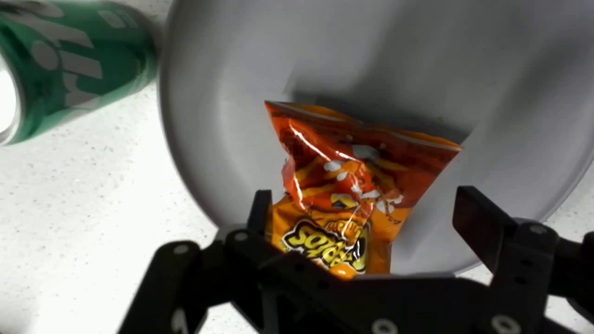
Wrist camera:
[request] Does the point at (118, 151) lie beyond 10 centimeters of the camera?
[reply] Yep
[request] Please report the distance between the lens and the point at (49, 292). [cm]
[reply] About 31.3 centimeters
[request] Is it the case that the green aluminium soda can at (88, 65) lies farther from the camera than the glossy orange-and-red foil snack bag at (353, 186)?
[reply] Nope
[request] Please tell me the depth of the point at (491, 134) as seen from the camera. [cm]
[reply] About 21.5 centimeters
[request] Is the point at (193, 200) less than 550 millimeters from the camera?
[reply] Yep
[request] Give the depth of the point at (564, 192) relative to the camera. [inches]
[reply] About 8.6 inches
